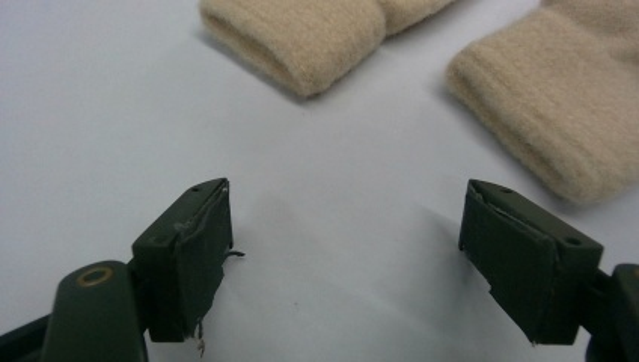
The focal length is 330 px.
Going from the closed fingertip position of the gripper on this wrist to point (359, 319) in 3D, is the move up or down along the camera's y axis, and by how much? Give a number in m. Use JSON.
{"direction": "down", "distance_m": 0.034}

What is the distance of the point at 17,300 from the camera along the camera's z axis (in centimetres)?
9.6

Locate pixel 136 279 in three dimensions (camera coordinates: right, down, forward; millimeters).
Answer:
(-35, 19, 62)

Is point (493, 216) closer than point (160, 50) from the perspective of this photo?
Yes

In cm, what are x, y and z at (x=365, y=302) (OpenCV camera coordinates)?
(1.4, 3.7, 9.8)

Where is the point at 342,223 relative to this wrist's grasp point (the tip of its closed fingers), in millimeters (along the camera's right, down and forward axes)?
(-1, 8, -2)

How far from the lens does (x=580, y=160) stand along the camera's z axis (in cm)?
10.3

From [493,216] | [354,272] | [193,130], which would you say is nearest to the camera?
[493,216]

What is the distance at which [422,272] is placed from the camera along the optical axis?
0.338 ft

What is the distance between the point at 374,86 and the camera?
0.14 metres

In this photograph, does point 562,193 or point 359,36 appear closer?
point 562,193

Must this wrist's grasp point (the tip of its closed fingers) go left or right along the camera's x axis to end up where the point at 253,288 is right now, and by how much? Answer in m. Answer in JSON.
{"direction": "left", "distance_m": 0.029}

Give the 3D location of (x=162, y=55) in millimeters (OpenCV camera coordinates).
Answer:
(-71, -56, 147)

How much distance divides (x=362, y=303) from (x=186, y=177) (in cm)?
7.4

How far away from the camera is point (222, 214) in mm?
83

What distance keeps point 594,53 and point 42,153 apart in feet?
0.68

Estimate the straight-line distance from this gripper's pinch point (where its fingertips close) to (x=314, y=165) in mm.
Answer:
18

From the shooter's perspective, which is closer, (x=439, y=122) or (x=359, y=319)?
(x=359, y=319)

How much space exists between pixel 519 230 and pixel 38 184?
0.15 m

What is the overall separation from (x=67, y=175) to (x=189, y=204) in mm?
73

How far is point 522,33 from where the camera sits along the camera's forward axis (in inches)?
4.90

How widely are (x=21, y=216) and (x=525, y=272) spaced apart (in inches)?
5.80

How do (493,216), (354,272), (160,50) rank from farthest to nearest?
1. (160,50)
2. (354,272)
3. (493,216)

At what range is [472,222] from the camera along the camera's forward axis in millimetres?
85

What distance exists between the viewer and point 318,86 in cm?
12.9

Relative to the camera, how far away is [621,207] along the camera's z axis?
0.381 ft

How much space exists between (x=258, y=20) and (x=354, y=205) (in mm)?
82
